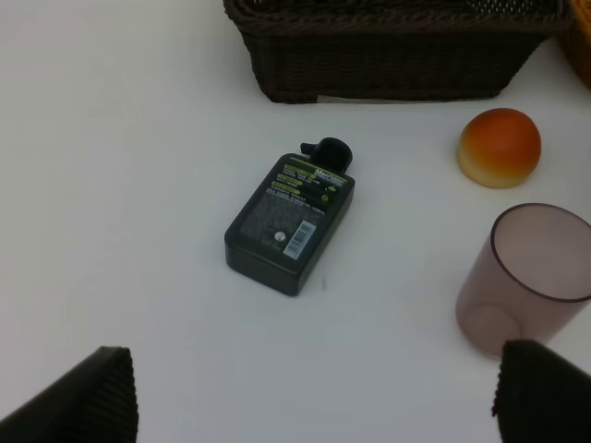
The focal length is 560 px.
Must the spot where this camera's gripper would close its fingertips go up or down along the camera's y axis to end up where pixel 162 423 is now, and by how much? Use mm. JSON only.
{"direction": "down", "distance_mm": 93}

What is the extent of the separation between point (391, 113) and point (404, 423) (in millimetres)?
288

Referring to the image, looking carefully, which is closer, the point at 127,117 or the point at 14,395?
the point at 14,395

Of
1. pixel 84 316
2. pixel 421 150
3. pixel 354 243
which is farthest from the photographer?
pixel 421 150

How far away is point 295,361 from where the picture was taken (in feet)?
1.25

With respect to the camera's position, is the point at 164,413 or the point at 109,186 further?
the point at 109,186

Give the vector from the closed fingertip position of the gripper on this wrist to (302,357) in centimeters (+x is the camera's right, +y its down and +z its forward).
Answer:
(-0.2, 6.0, 26.0)

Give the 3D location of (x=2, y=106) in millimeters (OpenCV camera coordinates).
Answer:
(-265, -106, 503)

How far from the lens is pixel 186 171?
1.555 feet

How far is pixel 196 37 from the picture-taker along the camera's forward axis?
1.894 ft

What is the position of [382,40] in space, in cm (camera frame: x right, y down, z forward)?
(6.8, -15.3, 46.4)

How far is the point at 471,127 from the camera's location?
0.48 metres

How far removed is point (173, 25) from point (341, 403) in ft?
1.39

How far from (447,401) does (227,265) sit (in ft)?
0.60

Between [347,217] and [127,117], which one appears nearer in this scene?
[347,217]

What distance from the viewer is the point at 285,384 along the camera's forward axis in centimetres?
37.2

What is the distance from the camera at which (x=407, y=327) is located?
0.40 meters

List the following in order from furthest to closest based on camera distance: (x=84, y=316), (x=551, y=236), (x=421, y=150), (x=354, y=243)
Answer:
(x=421, y=150)
(x=354, y=243)
(x=84, y=316)
(x=551, y=236)

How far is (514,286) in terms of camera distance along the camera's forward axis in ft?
1.04

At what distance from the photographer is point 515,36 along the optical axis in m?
0.47

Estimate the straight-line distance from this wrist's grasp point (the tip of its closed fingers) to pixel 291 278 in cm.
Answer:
26.3

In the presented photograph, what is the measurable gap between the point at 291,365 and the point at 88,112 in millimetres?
297

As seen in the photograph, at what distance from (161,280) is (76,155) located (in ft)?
0.48

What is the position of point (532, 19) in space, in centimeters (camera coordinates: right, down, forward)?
(18.8, -16.7, 45.9)

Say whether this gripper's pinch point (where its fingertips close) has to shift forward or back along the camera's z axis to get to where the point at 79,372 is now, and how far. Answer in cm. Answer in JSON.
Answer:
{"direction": "back", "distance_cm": 1.8}

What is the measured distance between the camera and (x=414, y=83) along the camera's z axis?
1.696 ft

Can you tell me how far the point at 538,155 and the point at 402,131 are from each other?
0.12m
